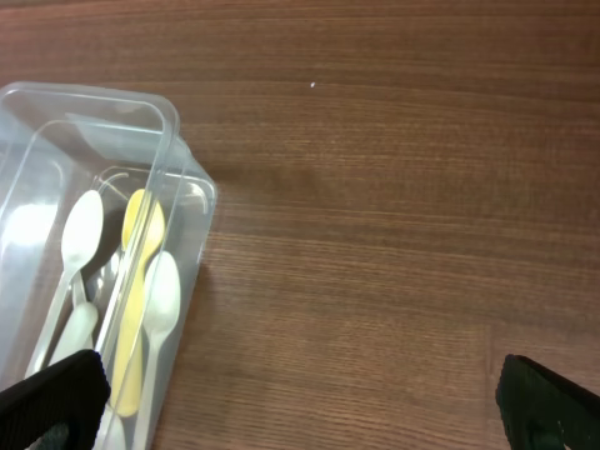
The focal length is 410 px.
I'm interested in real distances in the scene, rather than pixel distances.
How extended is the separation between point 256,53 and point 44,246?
0.780 ft

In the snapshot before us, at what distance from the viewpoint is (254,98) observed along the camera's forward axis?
336mm

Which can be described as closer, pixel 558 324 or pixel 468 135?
pixel 558 324

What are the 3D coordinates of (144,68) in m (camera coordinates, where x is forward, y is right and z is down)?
(0.365, -0.141, -0.142)

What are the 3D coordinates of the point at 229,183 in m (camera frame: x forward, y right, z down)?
(0.317, -0.055, -0.033)

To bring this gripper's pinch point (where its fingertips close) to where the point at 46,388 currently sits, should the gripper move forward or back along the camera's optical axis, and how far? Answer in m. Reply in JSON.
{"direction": "back", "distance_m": 0.021}

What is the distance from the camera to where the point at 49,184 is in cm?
31.1

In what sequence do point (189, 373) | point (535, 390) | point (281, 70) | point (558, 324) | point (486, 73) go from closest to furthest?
point (535, 390)
point (558, 324)
point (189, 373)
point (486, 73)
point (281, 70)

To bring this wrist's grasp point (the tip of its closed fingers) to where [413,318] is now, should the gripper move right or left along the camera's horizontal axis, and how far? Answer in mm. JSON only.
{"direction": "right", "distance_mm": 74}

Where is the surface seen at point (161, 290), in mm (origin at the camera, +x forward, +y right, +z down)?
(278, -95, 45)

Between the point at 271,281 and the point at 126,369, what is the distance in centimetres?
11.4

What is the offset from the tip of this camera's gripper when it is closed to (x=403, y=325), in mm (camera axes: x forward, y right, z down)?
(171, 67, 31)

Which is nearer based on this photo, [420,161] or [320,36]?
[420,161]

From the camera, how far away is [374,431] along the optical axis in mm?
250

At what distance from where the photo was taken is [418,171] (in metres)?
0.294

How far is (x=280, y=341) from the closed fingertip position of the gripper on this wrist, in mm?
187

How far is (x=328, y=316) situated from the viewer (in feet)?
0.903

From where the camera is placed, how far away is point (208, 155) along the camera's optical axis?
1.072 feet

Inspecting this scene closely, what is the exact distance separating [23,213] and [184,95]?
6.12 inches

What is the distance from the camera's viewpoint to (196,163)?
0.300m

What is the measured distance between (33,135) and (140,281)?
0.125 m

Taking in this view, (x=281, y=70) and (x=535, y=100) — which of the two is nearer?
(x=535, y=100)

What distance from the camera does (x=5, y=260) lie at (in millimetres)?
301

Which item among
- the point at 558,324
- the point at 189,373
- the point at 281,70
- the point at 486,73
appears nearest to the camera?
the point at 558,324

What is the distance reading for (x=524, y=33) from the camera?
1.028 feet

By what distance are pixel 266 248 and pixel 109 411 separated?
0.495ft

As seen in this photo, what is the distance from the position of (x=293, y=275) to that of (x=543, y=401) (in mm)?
216
